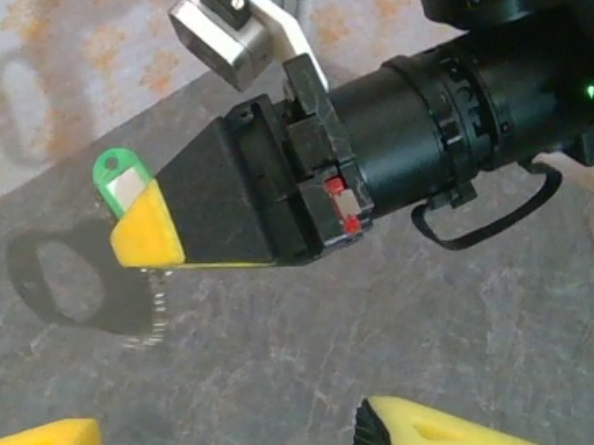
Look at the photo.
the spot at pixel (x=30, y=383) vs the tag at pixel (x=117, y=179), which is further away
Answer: the spot at pixel (x=30, y=383)
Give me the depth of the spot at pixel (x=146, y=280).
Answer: ~20.9 inches
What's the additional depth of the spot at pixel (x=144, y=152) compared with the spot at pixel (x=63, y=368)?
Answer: ~7.1 inches
